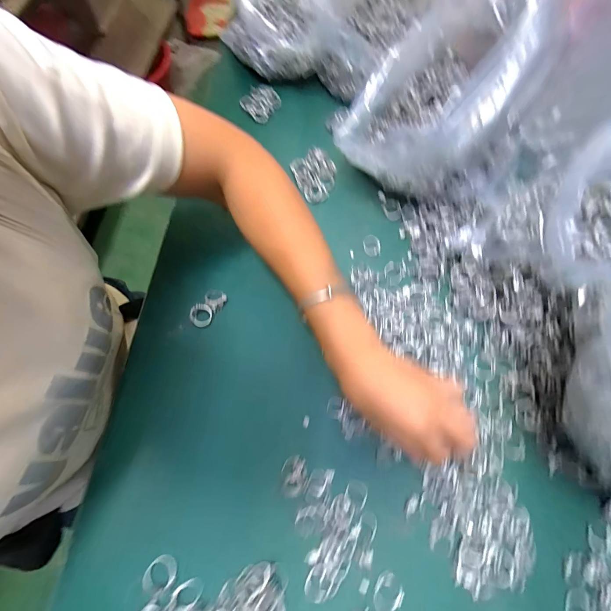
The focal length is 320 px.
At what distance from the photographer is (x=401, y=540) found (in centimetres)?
28.2

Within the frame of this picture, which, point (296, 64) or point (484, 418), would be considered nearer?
point (484, 418)

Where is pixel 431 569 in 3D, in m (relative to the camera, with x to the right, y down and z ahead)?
(0.108, 0.228, 0.275)

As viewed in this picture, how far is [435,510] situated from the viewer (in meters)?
0.29

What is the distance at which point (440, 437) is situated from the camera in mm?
249

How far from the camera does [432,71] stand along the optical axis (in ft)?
1.17

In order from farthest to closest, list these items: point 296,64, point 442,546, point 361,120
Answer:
point 296,64 > point 361,120 > point 442,546

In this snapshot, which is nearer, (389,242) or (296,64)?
(389,242)

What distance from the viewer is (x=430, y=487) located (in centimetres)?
29.6

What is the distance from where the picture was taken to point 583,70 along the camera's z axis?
0.42 meters

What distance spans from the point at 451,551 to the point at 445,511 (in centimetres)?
3.0

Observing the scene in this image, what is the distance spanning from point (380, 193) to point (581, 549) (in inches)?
16.30

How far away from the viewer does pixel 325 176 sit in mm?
417

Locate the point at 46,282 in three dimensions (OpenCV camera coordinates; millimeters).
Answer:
(-161, -14, 198)

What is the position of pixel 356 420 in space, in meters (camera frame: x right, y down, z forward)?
(0.050, 0.114, 0.317)

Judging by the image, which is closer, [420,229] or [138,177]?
[138,177]

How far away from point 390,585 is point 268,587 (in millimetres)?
103

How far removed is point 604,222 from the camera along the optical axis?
284 mm

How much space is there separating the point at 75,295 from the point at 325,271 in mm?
184

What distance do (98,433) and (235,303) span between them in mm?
179

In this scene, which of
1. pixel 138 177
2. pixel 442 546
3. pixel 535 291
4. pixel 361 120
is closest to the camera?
pixel 138 177

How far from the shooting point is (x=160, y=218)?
1.19 metres

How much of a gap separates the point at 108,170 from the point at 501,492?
426mm
